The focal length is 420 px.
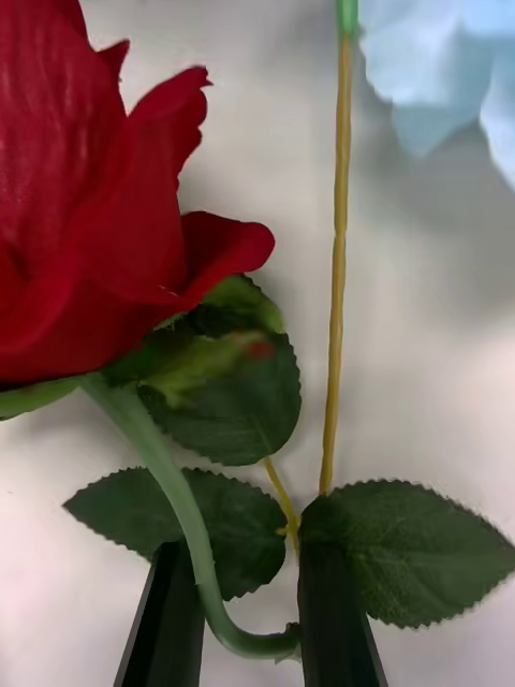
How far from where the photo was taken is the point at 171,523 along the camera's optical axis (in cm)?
9.8

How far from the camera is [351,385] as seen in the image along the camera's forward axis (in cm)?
11.9

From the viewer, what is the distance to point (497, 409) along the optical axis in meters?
0.123

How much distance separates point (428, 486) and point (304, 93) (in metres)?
0.117

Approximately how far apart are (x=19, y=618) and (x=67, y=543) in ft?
0.079

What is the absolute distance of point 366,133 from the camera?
11.7cm

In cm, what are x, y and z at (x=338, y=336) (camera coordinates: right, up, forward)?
(2.3, 0.2, 11.8)

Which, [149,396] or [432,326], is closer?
[149,396]

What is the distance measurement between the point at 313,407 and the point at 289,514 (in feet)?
0.099

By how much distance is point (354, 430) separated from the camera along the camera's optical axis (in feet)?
0.392

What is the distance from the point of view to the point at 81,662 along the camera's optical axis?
11.5cm

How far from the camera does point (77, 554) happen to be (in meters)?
0.114

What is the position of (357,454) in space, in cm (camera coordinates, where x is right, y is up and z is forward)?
(2.9, -3.2, 12.0)

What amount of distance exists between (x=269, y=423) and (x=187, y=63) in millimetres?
97

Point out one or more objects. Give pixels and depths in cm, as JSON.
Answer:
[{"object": "thin bare stem", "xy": [338, 269], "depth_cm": 11.7}]

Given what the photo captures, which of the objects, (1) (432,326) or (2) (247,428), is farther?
(1) (432,326)

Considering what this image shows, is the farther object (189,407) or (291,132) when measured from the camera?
(291,132)

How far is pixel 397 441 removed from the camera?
0.121 m
